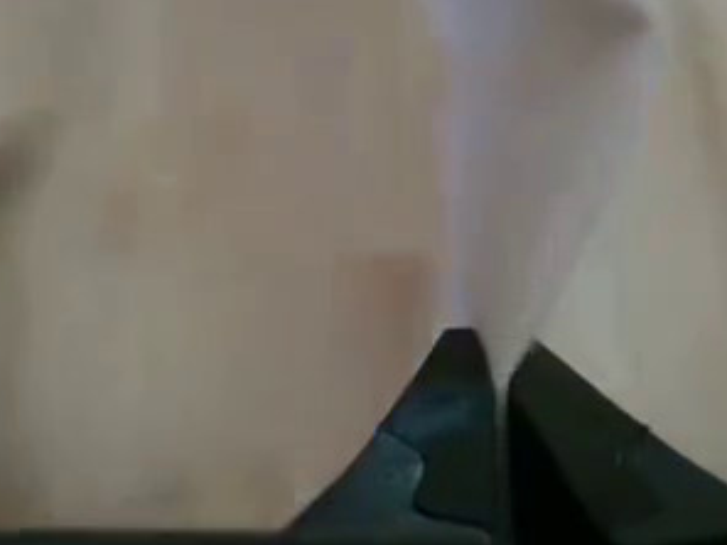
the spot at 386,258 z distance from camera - 23.4 cm.
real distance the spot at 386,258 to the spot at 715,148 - 15.5 cm.
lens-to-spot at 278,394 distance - 21.1 cm.
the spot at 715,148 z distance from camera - 30.3 cm.
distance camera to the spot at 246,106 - 23.0 cm.
